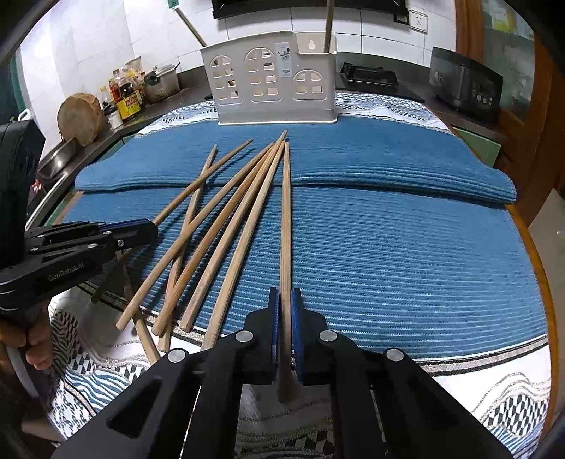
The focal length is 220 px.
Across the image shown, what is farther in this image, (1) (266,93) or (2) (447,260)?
(1) (266,93)

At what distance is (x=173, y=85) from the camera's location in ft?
2.723

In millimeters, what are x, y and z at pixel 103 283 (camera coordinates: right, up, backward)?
(-164, -40, -148)

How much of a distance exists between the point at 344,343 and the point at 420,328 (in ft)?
0.227

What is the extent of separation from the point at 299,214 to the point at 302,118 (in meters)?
0.184

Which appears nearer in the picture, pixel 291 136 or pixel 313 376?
pixel 313 376

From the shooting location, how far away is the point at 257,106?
272 millimetres

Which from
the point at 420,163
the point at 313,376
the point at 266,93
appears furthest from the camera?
the point at 266,93

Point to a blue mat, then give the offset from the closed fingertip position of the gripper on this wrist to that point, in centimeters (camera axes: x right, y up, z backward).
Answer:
[388, 254], offset (7.5, 2.6, -1.2)

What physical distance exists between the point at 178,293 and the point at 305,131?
0.796 ft

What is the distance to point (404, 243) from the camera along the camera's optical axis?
0.475ft

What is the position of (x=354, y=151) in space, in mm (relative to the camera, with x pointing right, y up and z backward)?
(80, 97, -215)

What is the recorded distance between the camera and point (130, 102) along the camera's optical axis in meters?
0.681

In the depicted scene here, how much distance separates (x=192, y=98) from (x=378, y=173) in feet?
2.801

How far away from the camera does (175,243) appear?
14.9cm

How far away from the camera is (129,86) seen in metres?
0.638

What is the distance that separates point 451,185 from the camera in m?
0.161

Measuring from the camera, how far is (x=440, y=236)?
0.472 ft
